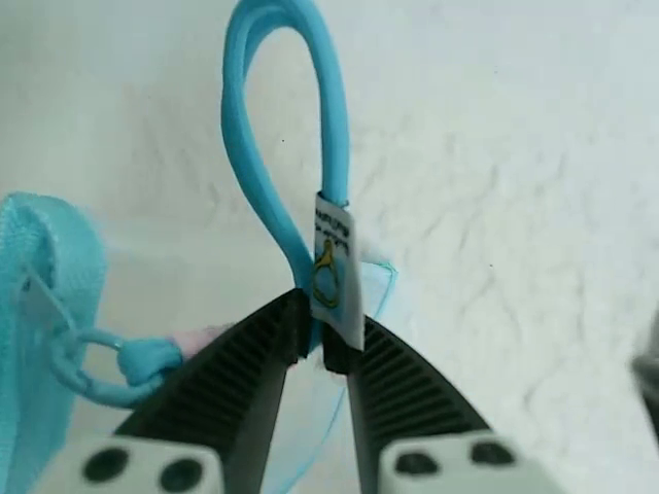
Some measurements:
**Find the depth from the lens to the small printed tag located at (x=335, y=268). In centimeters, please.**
11.1 cm

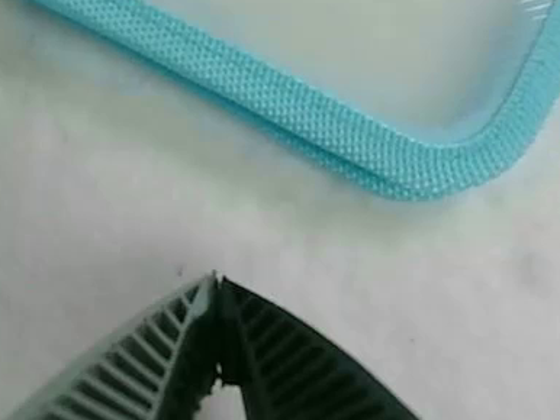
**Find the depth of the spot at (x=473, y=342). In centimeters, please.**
14.0 cm

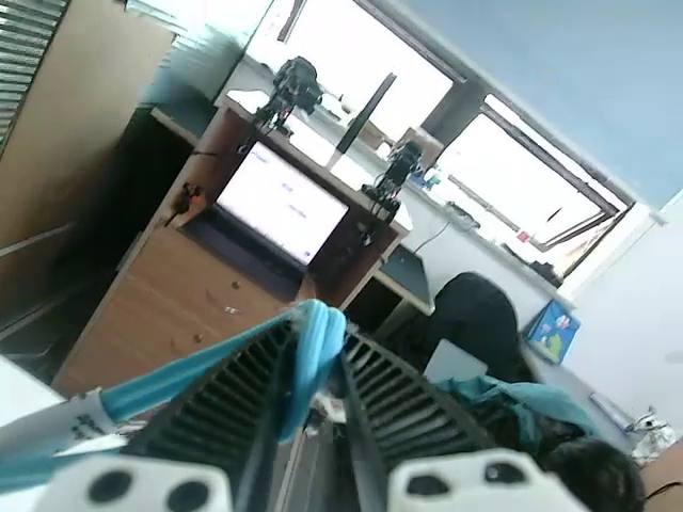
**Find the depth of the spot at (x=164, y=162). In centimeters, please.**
177.3 cm

